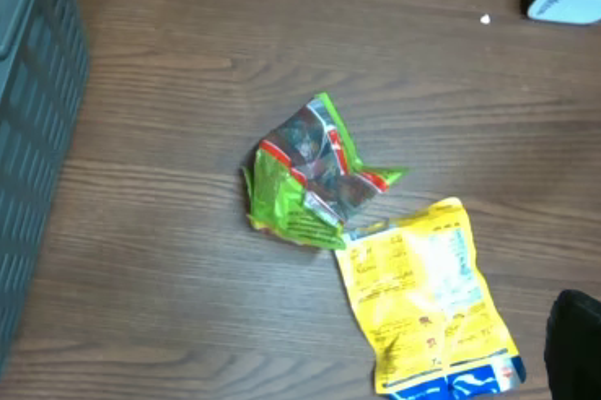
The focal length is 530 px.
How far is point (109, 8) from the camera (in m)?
0.557
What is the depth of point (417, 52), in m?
0.574
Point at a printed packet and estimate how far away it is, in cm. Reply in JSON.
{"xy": [430, 322], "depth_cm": 47.8}
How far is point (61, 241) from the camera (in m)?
0.487
